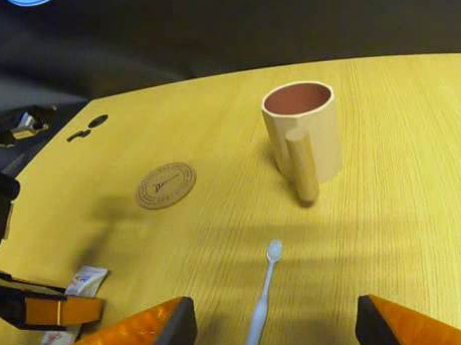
If I stand where the camera is, which way do I move my hand to go from the cup to the toothpaste, left or right? Answer: left
A hand sweeping in sideways from the left side of the frame would come level with which one first, the toothpaste or the cup? Answer: the toothpaste
With y growing downward, would a filter keeping objects whose y is smaller than the y of the toothpaste keep the cup? Answer: yes
